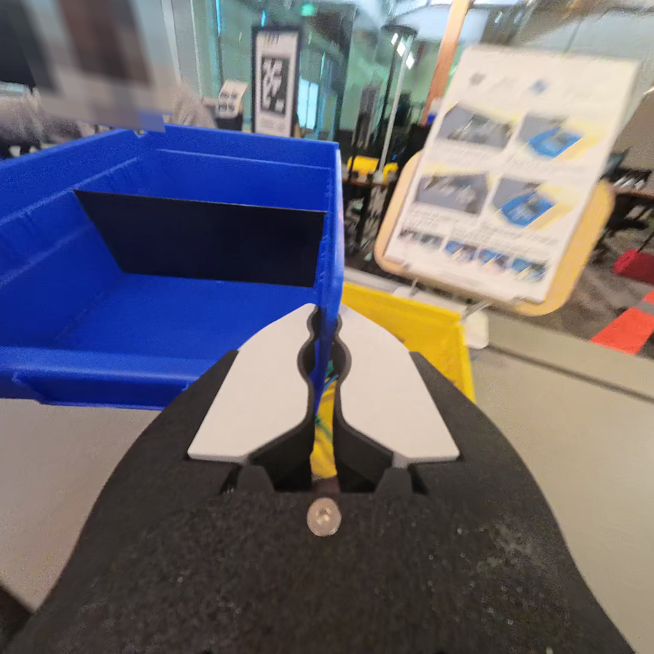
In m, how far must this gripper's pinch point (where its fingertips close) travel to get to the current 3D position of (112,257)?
0.217

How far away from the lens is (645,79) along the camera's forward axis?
4.261 m

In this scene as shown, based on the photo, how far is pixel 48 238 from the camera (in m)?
0.191

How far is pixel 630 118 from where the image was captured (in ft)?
15.115

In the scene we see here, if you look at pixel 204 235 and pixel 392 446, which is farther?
pixel 204 235

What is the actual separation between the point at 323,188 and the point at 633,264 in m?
4.648

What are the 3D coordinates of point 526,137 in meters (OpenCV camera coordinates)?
(0.349, -0.332, 0.479)

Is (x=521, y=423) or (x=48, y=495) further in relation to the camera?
(x=521, y=423)

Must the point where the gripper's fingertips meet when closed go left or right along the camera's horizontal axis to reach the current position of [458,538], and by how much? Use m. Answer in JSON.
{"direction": "right", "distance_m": 0.023}

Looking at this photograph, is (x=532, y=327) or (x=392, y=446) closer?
(x=392, y=446)

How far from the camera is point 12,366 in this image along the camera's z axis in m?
0.120

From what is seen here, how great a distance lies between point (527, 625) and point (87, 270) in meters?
0.296

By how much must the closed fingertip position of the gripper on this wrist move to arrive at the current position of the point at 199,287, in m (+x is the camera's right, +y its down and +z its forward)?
(-0.115, -0.026, 0.106)

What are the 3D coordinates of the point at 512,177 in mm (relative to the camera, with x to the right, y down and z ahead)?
(325, -262, 481)

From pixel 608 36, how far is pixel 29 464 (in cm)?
748.8

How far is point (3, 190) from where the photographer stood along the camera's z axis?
6.56 inches

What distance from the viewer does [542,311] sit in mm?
473

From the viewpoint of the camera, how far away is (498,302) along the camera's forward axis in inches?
19.22

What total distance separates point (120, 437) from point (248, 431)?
35.5 cm

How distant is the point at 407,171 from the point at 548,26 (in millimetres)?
6650

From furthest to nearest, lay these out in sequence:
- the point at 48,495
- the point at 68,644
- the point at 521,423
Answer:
the point at 521,423, the point at 48,495, the point at 68,644

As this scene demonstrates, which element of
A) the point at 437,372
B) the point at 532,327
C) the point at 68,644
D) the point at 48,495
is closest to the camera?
the point at 68,644

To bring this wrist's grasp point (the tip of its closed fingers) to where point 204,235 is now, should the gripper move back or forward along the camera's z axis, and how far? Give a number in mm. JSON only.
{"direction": "forward", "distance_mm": 87}

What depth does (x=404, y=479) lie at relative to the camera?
0.058 metres

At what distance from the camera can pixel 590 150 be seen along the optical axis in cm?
45.3

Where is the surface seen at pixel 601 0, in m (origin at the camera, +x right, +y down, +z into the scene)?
(3.696, -4.398, 3.692)

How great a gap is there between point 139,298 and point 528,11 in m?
6.013
